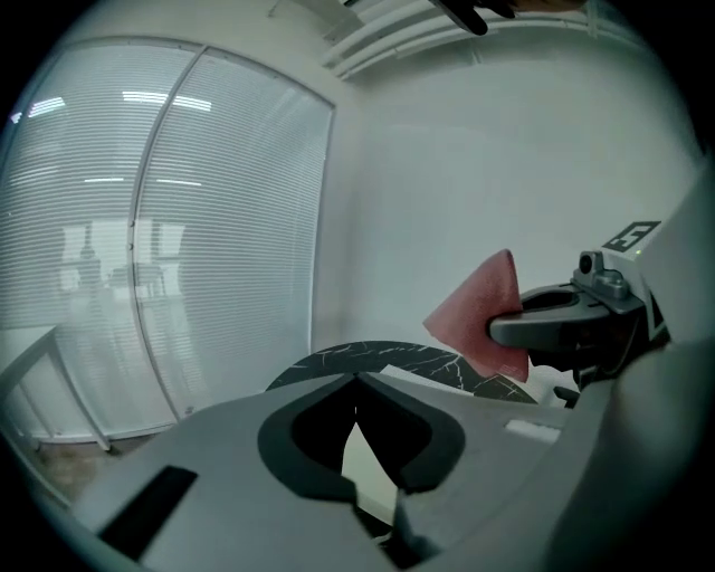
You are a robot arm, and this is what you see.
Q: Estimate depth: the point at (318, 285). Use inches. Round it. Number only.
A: 50
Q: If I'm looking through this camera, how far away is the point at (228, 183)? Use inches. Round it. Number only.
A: 27
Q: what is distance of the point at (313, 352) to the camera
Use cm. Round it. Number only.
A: 132
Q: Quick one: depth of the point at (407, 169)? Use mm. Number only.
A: 981
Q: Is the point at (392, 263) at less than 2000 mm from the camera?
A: Yes
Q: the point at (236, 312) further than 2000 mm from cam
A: No
